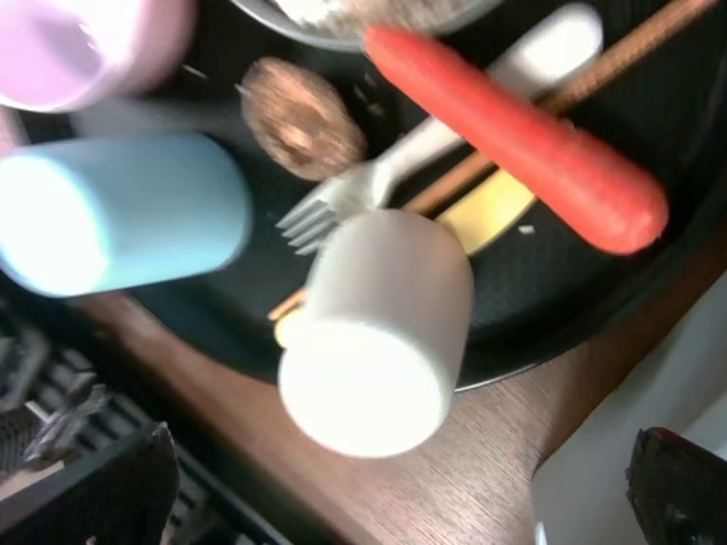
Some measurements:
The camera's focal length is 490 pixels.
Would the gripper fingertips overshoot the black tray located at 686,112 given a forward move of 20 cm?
Yes.
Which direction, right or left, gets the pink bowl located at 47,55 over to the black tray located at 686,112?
Right.
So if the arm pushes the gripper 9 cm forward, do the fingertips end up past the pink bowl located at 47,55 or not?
No.
